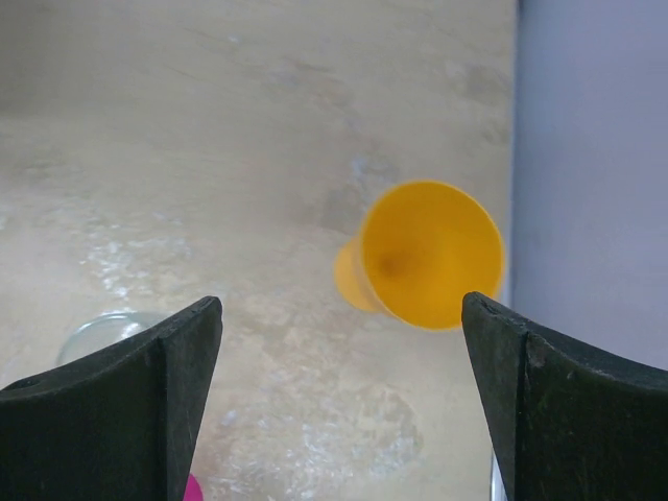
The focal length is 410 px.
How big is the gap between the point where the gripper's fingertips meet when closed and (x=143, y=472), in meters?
0.080

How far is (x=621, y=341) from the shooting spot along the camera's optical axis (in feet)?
0.979

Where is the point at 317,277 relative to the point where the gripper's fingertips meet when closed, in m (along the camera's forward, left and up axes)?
(0.232, 0.020, -0.004)

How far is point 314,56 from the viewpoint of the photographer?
0.402m

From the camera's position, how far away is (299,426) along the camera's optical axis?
0.367 meters

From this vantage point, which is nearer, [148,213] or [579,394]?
[579,394]

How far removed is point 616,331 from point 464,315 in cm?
23.0

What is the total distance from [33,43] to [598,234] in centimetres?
52.2

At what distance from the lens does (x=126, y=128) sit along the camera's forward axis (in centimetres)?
37.3

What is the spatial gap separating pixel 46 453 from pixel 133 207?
344mm

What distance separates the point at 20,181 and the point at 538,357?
1.412 feet

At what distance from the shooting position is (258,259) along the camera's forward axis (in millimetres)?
376

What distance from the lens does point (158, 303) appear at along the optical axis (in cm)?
36.1

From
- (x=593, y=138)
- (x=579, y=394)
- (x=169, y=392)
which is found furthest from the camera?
(x=593, y=138)

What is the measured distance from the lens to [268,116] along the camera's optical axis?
39.0 centimetres

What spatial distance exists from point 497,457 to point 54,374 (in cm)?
11.4

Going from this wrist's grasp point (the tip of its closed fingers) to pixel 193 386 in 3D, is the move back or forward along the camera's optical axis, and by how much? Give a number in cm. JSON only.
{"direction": "back", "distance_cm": 2.8}

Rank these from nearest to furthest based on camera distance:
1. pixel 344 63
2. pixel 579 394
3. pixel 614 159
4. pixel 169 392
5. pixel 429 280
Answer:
pixel 579 394 → pixel 169 392 → pixel 429 280 → pixel 614 159 → pixel 344 63

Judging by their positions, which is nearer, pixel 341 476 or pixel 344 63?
pixel 341 476

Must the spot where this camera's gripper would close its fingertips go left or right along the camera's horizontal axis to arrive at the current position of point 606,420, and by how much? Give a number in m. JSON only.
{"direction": "right", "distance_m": 0.045}

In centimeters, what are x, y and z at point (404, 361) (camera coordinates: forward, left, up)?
(38.4, -5.9, -9.9)

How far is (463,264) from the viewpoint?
269 millimetres

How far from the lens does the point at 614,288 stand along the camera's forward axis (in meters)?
0.310

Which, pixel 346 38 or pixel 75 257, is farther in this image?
pixel 346 38

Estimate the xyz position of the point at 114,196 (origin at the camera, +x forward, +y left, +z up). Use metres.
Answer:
(0.365, 0.204, 0.053)

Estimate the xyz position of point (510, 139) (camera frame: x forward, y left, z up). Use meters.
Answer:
(0.420, -0.175, 0.120)

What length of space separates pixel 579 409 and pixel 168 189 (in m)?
0.370
